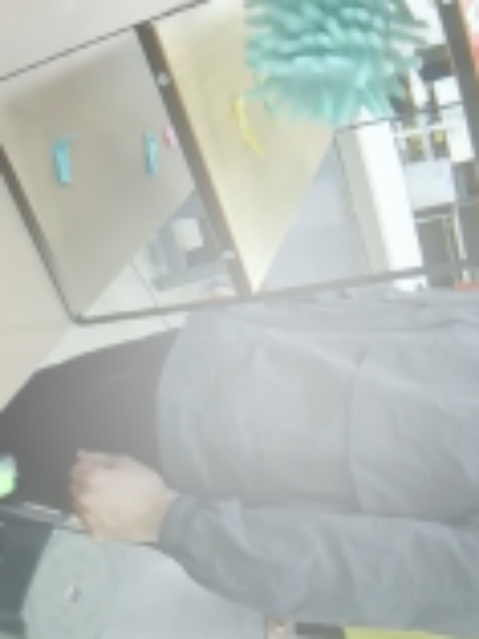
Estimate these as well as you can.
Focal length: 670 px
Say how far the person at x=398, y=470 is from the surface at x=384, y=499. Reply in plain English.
A straight line from the person at x=398, y=470 to the surface at x=384, y=499 would be 1.1 inches long.
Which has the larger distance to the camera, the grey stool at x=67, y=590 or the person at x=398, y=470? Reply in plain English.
Depth comparison of the grey stool at x=67, y=590 and the person at x=398, y=470: the farther is the grey stool.
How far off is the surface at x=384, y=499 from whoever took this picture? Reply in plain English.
In camera coordinates, the surface at x=384, y=499 has a depth of 21.8 inches.
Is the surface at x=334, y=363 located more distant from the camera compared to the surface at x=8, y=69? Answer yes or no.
Yes.
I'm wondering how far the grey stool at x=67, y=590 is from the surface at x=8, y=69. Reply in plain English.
The straight-line distance between the surface at x=8, y=69 and the grey stool at x=67, y=590 is 37.0 inches.
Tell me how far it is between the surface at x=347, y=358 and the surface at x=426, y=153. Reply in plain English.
Measured in 3D, the distance from the surface at x=347, y=358 to the surface at x=426, y=153 is 204.7 inches.
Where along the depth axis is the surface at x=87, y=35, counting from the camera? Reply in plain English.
The depth of the surface at x=87, y=35 is 23.2 inches.
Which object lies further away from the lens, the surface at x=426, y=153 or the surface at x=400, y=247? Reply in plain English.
Given the surface at x=426, y=153 and the surface at x=400, y=247, the farther one from the lens is the surface at x=426, y=153.
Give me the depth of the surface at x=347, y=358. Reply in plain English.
The depth of the surface at x=347, y=358 is 25.3 inches.
